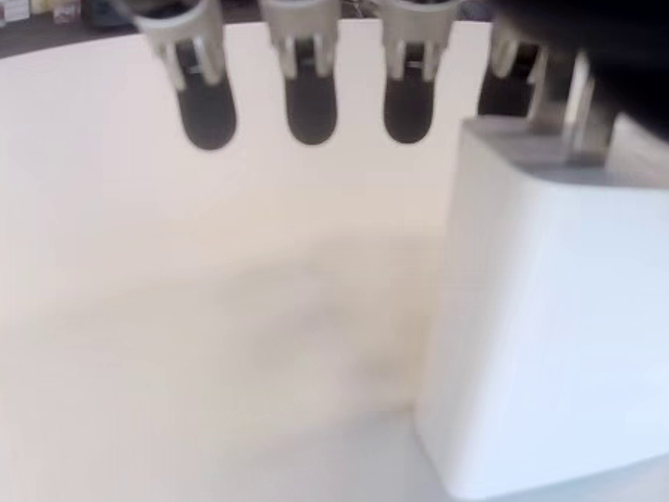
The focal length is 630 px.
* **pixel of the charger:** (586, 323)
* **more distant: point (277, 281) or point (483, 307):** point (277, 281)
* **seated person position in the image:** Not in the image.
